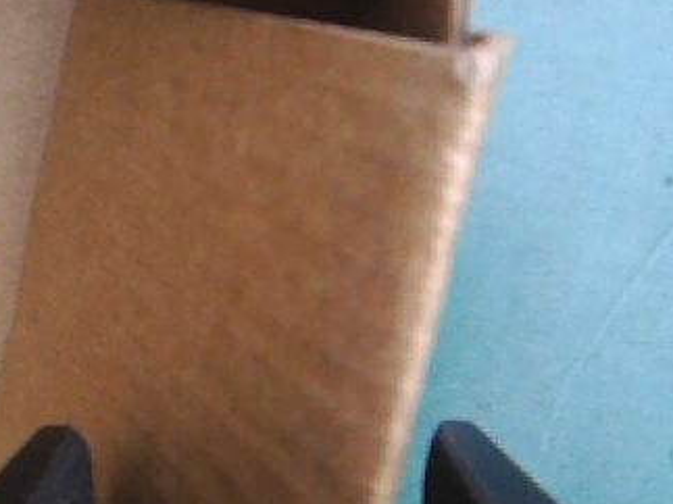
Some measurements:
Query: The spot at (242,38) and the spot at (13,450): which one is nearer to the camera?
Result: Looking at the spot at (242,38) and the spot at (13,450), what sits nearer the lens is the spot at (242,38).
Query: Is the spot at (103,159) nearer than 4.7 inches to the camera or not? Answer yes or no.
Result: No.
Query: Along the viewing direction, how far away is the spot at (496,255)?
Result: Relative to the camera, the spot at (496,255) sits at a depth of 7.5 inches.
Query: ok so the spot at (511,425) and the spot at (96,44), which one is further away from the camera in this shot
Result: In this photo, of the spot at (511,425) and the spot at (96,44), the more distant one is the spot at (511,425).
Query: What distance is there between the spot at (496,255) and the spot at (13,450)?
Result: In the real scene, the spot at (496,255) and the spot at (13,450) are separated by 3.6 inches, point to point.
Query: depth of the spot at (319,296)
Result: The camera sees the spot at (319,296) at a depth of 3.8 inches.
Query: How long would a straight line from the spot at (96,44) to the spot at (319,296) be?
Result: Straight-line distance, the spot at (96,44) to the spot at (319,296): 3.2 inches.
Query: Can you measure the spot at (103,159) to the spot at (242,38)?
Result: Straight-line distance, the spot at (103,159) to the spot at (242,38): 1.7 inches.
